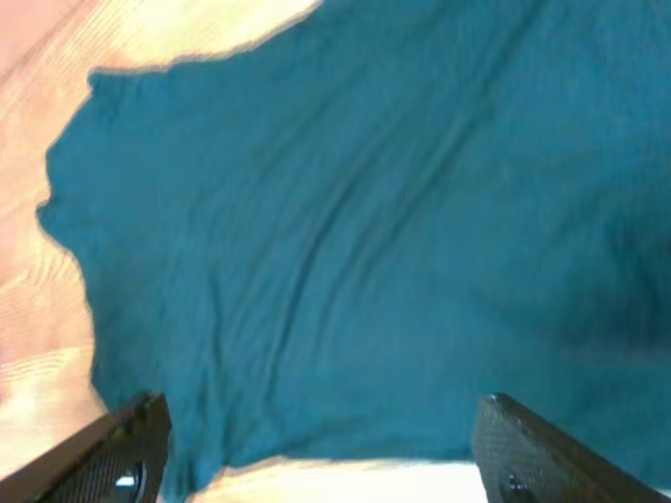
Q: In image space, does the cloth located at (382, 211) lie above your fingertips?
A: yes
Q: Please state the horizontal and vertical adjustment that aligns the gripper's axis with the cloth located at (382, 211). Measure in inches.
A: 1.9in right; 2.0in down
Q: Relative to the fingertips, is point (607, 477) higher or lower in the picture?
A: lower
